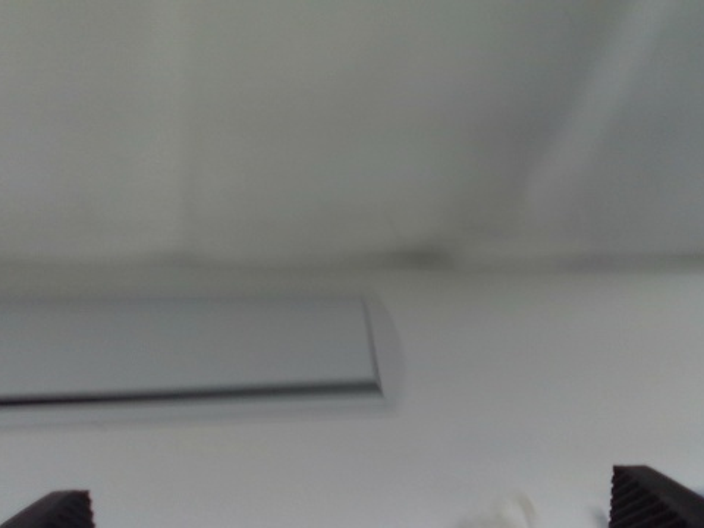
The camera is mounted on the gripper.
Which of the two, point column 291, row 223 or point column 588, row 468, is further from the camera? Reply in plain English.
Point column 291, row 223 is further away.
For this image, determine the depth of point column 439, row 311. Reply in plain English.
55.8 cm, roughly.
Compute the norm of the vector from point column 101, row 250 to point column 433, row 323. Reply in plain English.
It comes to 27.9 cm.
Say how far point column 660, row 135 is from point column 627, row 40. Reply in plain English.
They're about 11.8 cm apart.
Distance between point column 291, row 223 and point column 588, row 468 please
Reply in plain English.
Straight line: 30.1 cm.
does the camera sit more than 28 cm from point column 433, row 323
Yes.
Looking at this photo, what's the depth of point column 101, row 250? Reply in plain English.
Its depth is about 56.0 cm.
